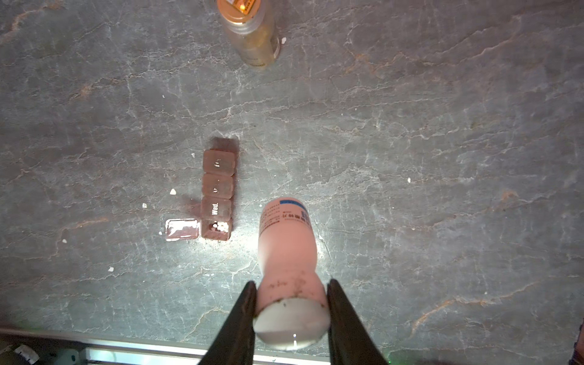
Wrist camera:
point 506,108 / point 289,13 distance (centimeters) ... 29.1
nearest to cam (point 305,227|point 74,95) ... point 305,227
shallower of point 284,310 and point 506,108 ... point 284,310
